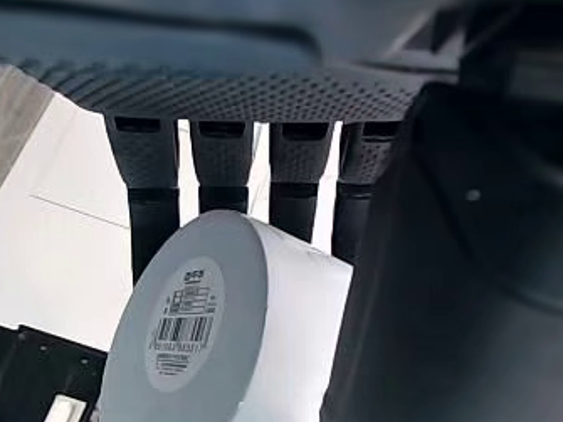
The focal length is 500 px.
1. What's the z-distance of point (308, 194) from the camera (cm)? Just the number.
15.5
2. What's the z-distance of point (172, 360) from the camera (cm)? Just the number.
10.9
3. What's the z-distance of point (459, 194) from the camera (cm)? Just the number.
4.7
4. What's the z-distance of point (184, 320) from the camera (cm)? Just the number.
11.3
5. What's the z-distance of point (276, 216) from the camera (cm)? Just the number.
16.1
